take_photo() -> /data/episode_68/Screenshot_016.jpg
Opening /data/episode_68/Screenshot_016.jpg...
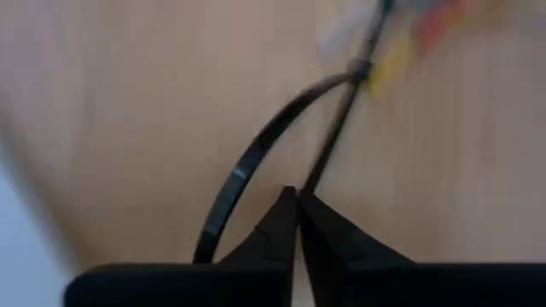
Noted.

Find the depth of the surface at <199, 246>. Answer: approx. 94 mm
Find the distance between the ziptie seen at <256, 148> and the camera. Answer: approx. 98 mm
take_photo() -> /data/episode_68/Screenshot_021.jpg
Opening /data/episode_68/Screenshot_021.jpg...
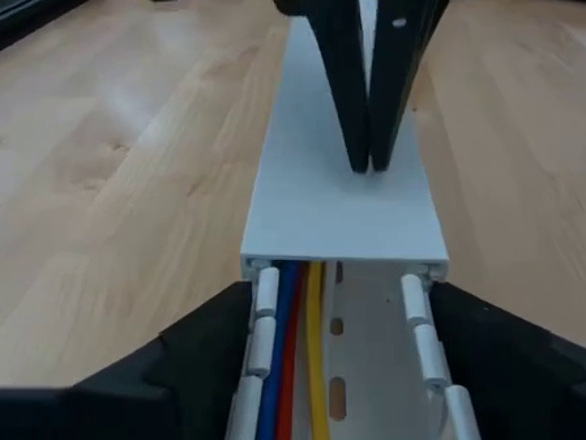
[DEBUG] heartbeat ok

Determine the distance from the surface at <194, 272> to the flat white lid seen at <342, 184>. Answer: approx. 75 mm
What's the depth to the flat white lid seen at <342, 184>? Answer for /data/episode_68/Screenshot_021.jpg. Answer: approx. 118 mm
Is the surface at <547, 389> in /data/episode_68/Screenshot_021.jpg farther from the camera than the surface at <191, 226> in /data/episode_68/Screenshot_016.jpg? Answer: no
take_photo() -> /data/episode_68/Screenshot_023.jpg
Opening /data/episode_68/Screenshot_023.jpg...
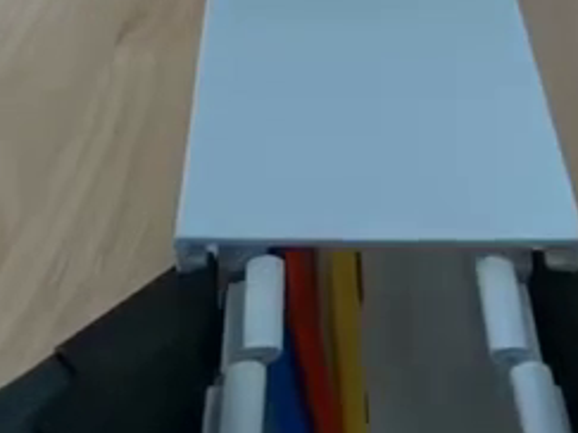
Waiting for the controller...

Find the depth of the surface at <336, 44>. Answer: approx. 115 mm
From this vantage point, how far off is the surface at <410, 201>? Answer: approx. 97 mm
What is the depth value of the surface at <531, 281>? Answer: approx. 104 mm
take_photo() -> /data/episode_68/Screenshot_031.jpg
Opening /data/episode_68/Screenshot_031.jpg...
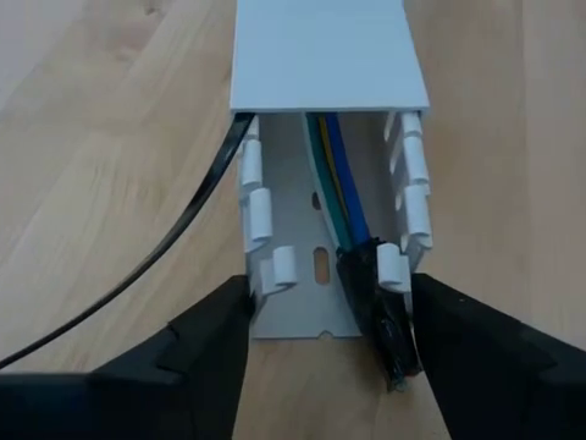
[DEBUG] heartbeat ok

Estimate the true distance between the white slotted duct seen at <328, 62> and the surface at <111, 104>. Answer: approx. 102 mm
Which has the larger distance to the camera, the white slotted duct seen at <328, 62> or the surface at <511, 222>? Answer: the surface at <511, 222>
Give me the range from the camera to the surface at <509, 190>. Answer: approx. 144 mm
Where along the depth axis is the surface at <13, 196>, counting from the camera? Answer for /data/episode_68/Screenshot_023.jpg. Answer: approx. 158 mm
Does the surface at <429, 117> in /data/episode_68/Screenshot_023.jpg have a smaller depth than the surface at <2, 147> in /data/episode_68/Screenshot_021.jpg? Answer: yes
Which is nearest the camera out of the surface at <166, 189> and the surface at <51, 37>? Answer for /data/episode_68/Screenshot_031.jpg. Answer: the surface at <166, 189>
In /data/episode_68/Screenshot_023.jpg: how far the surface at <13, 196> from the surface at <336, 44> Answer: approx. 79 mm
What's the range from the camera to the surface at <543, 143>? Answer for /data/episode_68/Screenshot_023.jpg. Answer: approx. 104 mm
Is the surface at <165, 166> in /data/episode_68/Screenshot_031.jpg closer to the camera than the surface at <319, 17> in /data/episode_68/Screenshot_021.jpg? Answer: no
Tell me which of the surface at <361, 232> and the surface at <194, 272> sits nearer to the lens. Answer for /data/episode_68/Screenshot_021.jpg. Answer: the surface at <361, 232>
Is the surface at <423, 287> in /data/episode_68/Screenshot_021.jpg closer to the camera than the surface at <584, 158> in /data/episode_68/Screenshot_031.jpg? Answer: yes
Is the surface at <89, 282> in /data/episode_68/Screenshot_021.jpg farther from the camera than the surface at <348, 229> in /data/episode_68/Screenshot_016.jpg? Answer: yes
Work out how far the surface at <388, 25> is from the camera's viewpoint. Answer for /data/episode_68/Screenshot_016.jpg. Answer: approx. 105 mm
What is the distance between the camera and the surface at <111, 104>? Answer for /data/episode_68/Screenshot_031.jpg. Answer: approx. 166 mm
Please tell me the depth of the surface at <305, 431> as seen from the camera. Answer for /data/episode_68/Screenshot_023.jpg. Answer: approx. 107 mm
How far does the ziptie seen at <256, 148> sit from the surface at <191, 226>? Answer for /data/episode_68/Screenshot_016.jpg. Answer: approx. 35 mm
